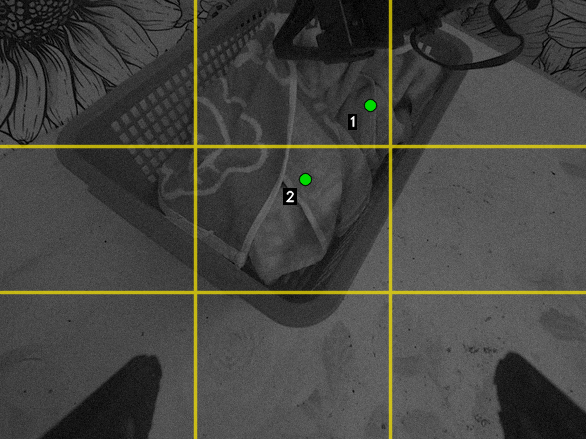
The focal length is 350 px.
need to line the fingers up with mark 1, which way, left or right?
The answer is right.
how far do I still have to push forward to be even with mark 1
Something like 31.0cm.
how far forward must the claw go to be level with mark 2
23.6cm more.
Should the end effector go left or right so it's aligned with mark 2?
Left, that's it.
